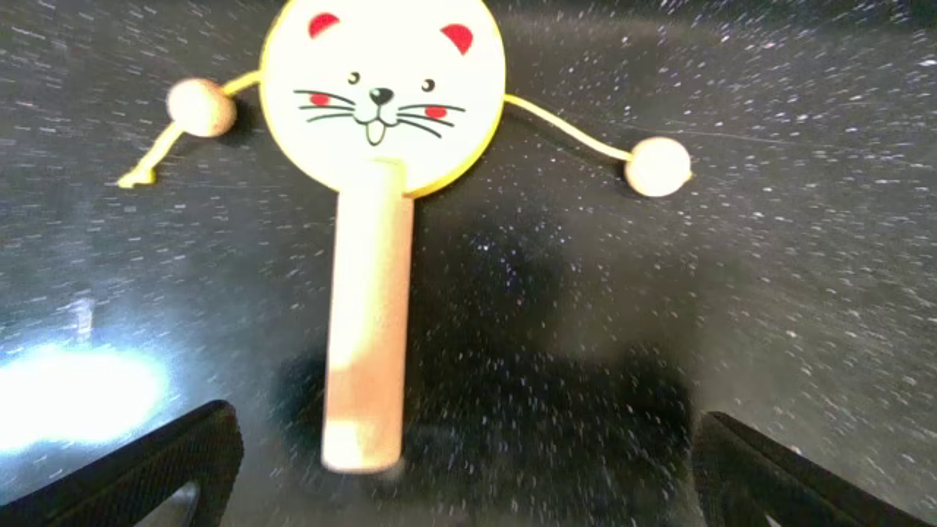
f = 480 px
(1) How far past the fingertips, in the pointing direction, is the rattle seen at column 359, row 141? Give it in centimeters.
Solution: Roughly 2.9 centimeters ahead of the tips.
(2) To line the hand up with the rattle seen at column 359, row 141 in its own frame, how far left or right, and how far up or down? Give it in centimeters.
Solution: You'd move 2.4 centimeters to the left and 4.9 centimeters up.
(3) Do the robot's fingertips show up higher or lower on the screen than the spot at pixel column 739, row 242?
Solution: The robot's fingertips are lower in the image.
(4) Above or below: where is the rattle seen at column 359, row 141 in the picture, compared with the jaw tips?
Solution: In the picture, the rattle seen at column 359, row 141 is above the jaw tips.
